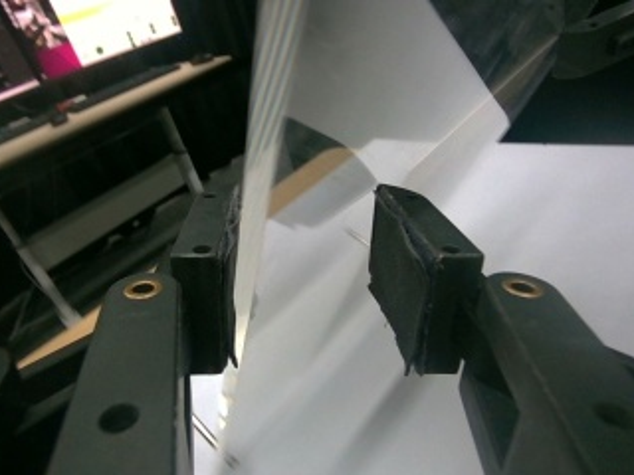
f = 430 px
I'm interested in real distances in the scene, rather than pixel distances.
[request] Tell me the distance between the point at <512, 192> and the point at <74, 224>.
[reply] Approximately 159.4 centimeters.
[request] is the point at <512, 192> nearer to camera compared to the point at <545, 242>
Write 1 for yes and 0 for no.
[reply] 0
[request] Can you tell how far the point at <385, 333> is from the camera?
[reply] Approximately 35.3 centimeters.
